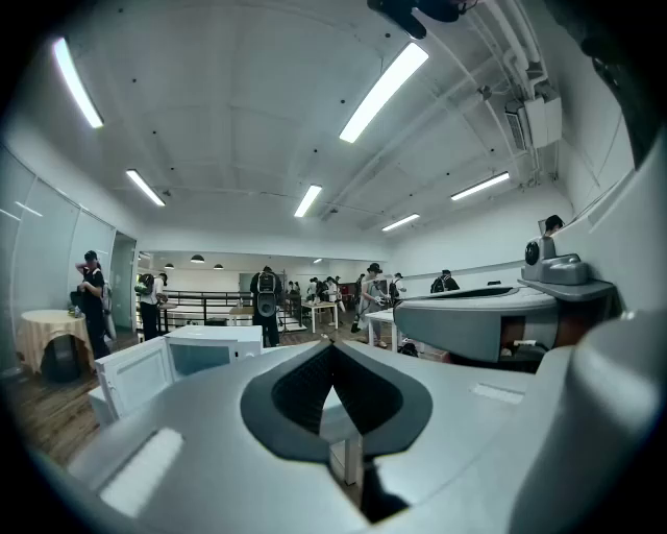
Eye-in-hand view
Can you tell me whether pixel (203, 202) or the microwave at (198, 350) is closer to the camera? It's the microwave at (198, 350).
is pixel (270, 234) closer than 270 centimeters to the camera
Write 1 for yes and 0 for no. 0
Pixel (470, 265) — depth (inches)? Approximately 142.8 inches.
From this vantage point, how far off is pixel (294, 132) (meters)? That's 2.130 meters.
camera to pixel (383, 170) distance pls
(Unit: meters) Roughly 2.707 meters.
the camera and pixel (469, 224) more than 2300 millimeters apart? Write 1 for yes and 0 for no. 1
